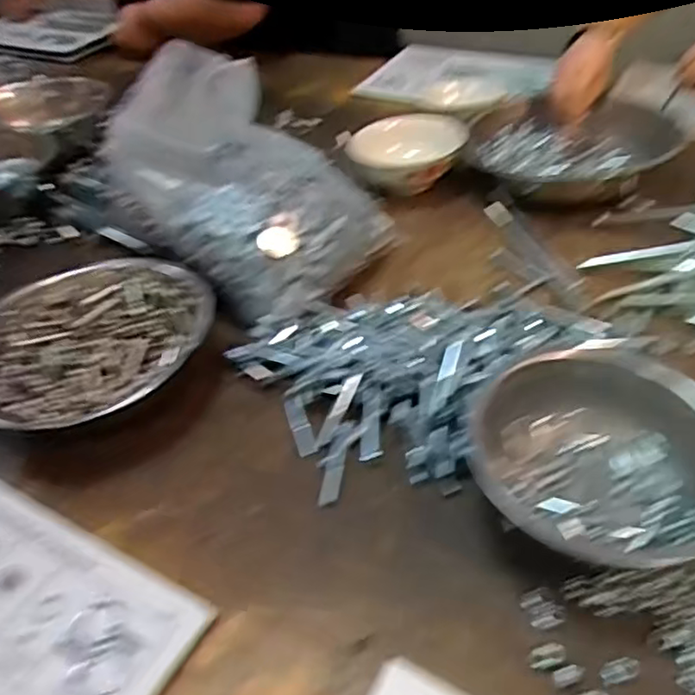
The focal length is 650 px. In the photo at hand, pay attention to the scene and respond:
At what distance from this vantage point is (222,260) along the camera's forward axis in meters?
0.632

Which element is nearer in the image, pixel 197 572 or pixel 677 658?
pixel 677 658

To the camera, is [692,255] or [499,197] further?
[499,197]

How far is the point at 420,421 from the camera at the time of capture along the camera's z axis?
1.695 feet

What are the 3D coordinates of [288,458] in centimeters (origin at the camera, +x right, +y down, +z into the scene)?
(-4.8, 9.1, 52.9)

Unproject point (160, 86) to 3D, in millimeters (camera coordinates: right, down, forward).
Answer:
(-196, -274, 678)

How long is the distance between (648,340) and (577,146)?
0.417 m

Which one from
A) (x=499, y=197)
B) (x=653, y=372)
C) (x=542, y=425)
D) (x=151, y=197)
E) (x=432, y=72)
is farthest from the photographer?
(x=432, y=72)

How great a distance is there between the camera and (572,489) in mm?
464

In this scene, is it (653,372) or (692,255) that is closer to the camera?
(653,372)

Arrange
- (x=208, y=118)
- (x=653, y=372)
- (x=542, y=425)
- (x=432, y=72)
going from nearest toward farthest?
(x=653, y=372), (x=542, y=425), (x=208, y=118), (x=432, y=72)

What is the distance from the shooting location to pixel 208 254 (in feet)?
2.097

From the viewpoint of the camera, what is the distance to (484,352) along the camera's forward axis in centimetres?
53.3

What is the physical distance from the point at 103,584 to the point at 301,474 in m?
0.161

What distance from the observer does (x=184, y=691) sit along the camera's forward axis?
0.385 metres

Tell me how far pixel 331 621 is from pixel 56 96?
103.7cm

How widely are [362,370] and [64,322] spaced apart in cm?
29.8

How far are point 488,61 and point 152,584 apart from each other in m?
1.107

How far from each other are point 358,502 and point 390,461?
0.043 m

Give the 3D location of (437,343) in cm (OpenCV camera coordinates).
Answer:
(7.5, -0.3, 53.9)

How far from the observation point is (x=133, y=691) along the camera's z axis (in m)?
0.387

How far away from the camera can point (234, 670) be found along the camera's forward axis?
1.288 feet

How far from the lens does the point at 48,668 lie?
40.3 cm
